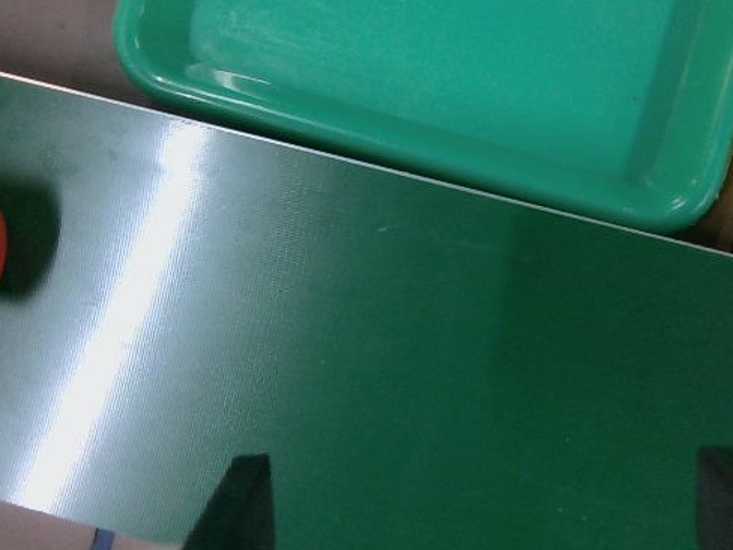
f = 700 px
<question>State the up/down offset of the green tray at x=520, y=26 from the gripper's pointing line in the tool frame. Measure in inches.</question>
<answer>Up by 4.8 inches.</answer>
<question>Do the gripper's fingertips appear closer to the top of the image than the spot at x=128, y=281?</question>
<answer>No.</answer>
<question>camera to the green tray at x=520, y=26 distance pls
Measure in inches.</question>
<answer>11.7 inches.</answer>
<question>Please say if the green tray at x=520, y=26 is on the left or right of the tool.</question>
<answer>Right.</answer>
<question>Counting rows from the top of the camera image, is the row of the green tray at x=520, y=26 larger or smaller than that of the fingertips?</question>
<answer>Smaller.</answer>
